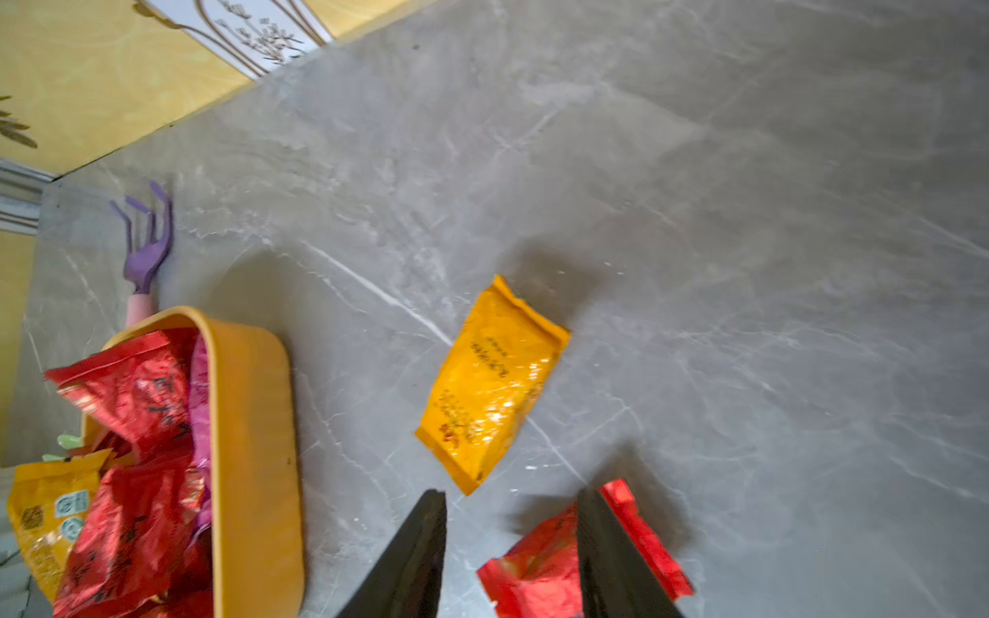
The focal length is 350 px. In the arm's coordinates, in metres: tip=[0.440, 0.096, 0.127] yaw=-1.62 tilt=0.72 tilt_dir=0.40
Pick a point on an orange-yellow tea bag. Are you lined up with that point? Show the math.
Orange-yellow tea bag: at (510, 344)
Spot straight below the gripper: (579, 438)
Offset right in the image: about -0.029 m
Offset up in the image: about 0.050 m
Image right, in the arm's axes = (cos(yaw), sin(yaw)) = (cos(-1.62), sin(-1.62)) = (-0.049, -0.999)
Image up, in the arm's axes = (-sin(yaw), cos(yaw)) = (0.999, -0.049)
Move = offset right * image right + offset up * image up = -0.029 * (-0.049, -0.999) + 0.050 * (0.999, -0.049) = (0.051, 0.027) m
New position = tip + move = (0.440, 0.096) + (0.051, 0.027) = (0.491, 0.123) m
Distance to move = sqrt(0.051^2 + 0.027^2) = 0.058 m
Lined up (within 0.02 m)? 0.058 >= 0.02, so no
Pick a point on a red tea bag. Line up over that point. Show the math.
Red tea bag: at (129, 384)
Spot straight below the gripper: (579, 438)
Offset right in the image: about -0.272 m
Offset up in the image: about 0.027 m
Image right, in the arm's axes = (cos(yaw), sin(yaw)) = (cos(-1.62), sin(-1.62)) = (-0.049, -0.999)
Image up, in the arm's axes = (-sin(yaw), cos(yaw)) = (0.999, -0.049)
Move = offset right * image right + offset up * image up = -0.272 * (-0.049, -0.999) + 0.027 * (0.999, -0.049) = (0.040, 0.270) m
New position = tip + move = (0.440, 0.096) + (0.040, 0.270) = (0.480, 0.366) m
Distance to move = sqrt(0.040^2 + 0.270^2) = 0.273 m
Already lined up (within 0.02 m)? 0.273 >= 0.02, so no
